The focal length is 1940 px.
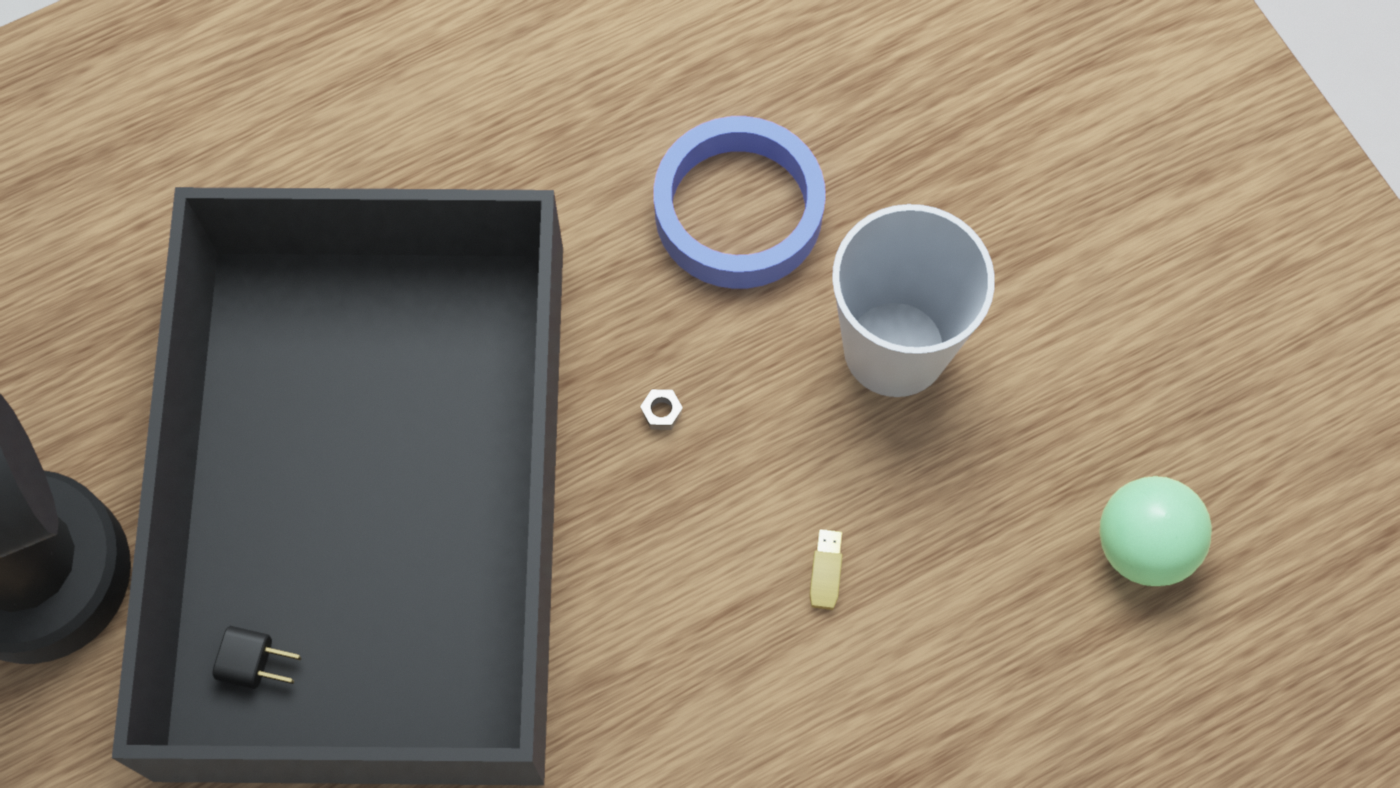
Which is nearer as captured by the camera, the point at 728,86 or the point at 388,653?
the point at 388,653

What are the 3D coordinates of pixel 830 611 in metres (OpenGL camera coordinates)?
(0.069, -0.115, -1.024)

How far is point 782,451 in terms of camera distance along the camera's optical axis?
1054mm

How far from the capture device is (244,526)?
3.401ft

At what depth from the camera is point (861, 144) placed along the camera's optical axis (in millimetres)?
1117

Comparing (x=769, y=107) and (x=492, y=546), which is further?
(x=769, y=107)

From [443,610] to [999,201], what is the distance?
387mm

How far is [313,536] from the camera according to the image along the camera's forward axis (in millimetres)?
1035

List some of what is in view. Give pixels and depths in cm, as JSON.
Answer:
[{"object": "plug", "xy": [826, 570], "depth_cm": 102.4}, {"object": "charger", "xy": [246, 658], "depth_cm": 99.6}]

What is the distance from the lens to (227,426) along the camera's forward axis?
1056mm

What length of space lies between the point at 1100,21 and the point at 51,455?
64.6 cm

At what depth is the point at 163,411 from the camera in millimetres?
984

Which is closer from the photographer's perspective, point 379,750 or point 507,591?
point 379,750

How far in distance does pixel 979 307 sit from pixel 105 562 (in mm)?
466

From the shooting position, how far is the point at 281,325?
1.076 m

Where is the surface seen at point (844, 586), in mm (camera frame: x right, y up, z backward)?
(76, -102, -1028)

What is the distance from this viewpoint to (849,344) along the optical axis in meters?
1.017

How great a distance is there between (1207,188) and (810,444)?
0.276 metres
